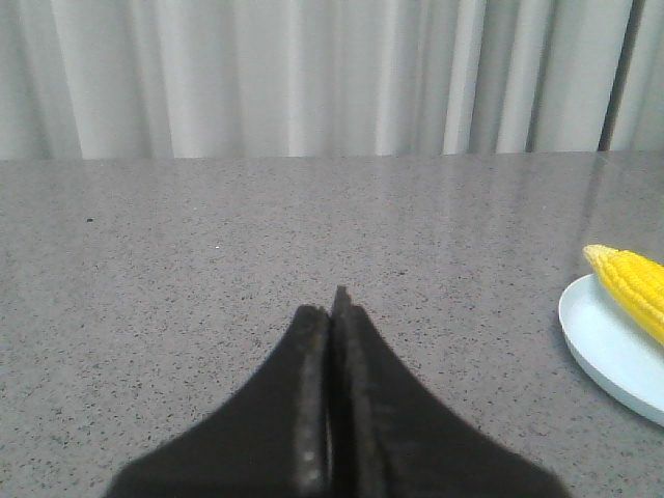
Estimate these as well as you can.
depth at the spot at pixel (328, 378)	10.9 cm
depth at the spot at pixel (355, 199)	63.5 cm
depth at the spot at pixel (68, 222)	57.6 cm
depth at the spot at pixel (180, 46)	69.3 cm
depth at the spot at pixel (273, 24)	70.0 cm
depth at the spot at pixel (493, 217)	58.8 cm
